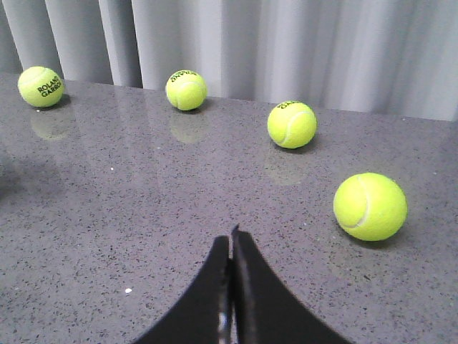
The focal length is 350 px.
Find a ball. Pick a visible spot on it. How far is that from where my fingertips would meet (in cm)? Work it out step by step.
Where the fingertips would meet: at (233, 259), depth ≈ 11.7 cm
Ball: at (369, 201), depth ≈ 32.4 cm
Forward = object depth − fingertip depth = 32.4 − 11.7 = 20.7 cm
Right of the fingertips ≈ 12.6 cm
Down from the fingertips ≈ 0.2 cm
Straight-line distance = √(forward² + right² + down²) = √(20.7² + 12.6² + 0.2²) = 24.2 cm
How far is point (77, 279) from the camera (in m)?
0.310
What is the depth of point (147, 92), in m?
0.683
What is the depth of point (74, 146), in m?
0.504
